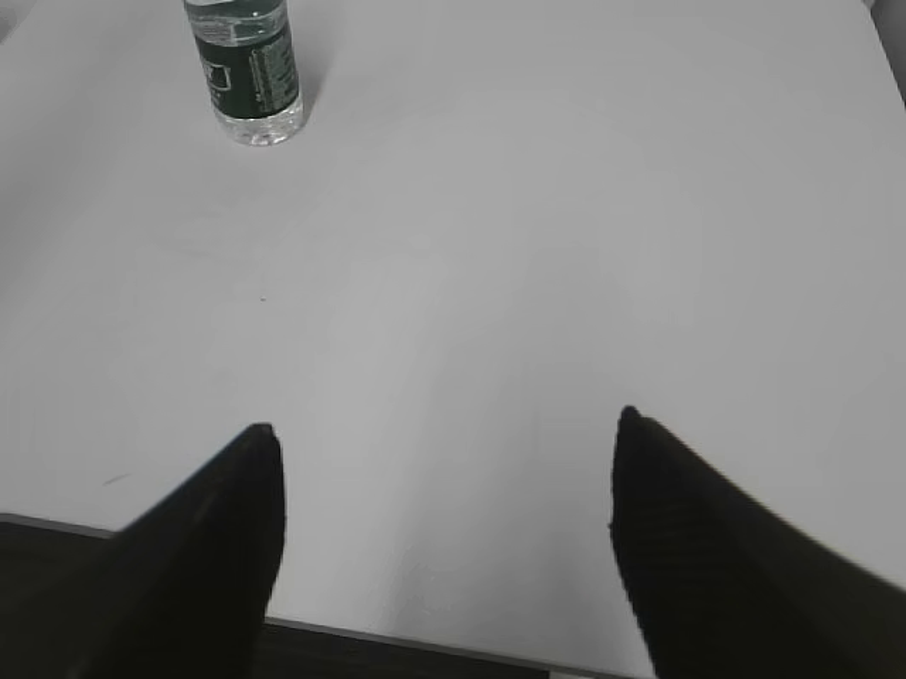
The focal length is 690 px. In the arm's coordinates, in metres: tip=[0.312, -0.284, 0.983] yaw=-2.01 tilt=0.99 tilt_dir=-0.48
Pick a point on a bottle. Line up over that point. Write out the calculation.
Bottle: at (249, 71)
Where the gripper would land: (410, 640)
Error right in the image ~ -0.101 m
Error up in the image ~ 0.300 m
Image right, in the arm's axes = (cos(yaw), sin(yaw)) = (cos(-2.01), sin(-2.01)) = (-0.425, -0.905)
Image up, in the arm's axes = (-sin(yaw), cos(yaw)) = (0.905, -0.425)
Move = error right * image right + error up * image up = -0.101 * (-0.425, -0.905) + 0.300 * (0.905, -0.425) = (0.314, -0.036) m
Goal = tip + move = (0.312, -0.284) + (0.314, -0.036) = (0.626, -0.320) m
Distance to move = sqrt(0.314**2 + (-0.036)**2) = 0.316 m
Lined up already (within 0.02 m)? 0.316 >= 0.02, so no
